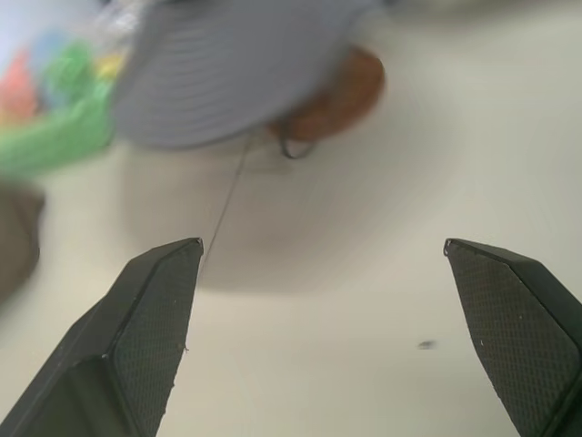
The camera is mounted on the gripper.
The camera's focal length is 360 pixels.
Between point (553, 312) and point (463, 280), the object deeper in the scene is point (463, 280).
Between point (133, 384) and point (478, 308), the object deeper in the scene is point (478, 308).
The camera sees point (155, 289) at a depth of 2.8 in.
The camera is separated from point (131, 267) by 3.0 in.
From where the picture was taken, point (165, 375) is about 3.0 in away.
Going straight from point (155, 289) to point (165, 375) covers 0.8 in.
